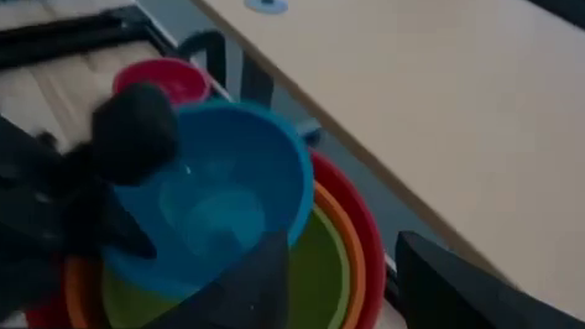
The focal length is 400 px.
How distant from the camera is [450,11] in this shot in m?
0.860

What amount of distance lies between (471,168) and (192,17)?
1.881ft

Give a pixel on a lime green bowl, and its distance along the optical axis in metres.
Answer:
[317,278], 0.320 metres

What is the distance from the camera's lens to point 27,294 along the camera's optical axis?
18.3cm

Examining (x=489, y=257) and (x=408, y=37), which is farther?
(x=408, y=37)

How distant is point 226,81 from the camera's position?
0.697 meters

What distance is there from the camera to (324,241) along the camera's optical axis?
33.8cm

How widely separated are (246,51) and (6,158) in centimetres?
50.0

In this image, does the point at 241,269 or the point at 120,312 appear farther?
the point at 120,312

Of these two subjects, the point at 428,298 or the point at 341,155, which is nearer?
the point at 428,298

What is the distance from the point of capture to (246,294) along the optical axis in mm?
68

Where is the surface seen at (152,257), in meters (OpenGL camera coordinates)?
(-0.104, -0.069, -0.297)

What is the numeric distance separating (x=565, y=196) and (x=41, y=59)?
2.460 feet

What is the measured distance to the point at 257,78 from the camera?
0.703m

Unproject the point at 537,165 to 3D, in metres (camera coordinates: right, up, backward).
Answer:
(0.333, -0.001, -0.537)

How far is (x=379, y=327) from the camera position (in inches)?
14.91

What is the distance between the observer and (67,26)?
2.128 feet

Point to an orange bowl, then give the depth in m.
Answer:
(341, 228), 0.337 m

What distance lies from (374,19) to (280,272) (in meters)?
0.771
